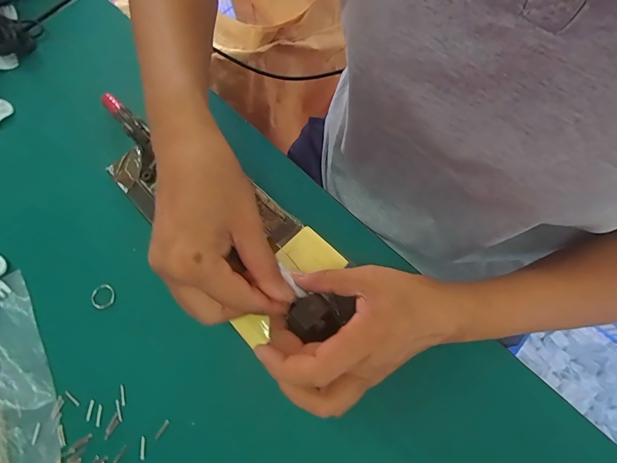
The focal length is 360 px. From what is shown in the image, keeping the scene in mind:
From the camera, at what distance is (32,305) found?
0.32m

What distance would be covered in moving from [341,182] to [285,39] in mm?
302

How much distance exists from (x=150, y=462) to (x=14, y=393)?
127 millimetres

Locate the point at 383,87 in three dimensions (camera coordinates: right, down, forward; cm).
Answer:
(5.1, -9.8, 24.2)

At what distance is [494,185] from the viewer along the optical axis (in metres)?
0.24

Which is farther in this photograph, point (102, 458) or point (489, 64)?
point (102, 458)

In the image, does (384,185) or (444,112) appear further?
(384,185)

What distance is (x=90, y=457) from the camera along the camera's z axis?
0.28 m

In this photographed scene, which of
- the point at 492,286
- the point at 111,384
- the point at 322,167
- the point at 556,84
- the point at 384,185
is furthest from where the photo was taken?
the point at 322,167

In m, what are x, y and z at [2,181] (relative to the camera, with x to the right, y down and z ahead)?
(-0.320, -0.052, 0.367)

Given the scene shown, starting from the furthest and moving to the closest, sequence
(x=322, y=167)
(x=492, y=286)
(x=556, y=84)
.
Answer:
(x=322, y=167) > (x=492, y=286) > (x=556, y=84)

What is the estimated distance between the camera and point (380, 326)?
0.23m

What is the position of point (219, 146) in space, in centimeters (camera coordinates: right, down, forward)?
(-5.4, -5.2, 21.7)

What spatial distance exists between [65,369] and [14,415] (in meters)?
0.05

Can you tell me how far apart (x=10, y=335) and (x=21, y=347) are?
16mm

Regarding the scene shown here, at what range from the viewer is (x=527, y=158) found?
0.21 meters

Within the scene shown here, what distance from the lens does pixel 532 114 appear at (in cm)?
19.9

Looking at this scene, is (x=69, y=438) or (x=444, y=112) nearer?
(x=444, y=112)

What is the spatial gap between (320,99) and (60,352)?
26.47 inches

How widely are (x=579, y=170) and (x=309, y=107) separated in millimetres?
676

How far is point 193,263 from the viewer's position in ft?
0.65

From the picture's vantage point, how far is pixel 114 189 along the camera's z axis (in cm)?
41.2

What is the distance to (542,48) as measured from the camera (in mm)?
177
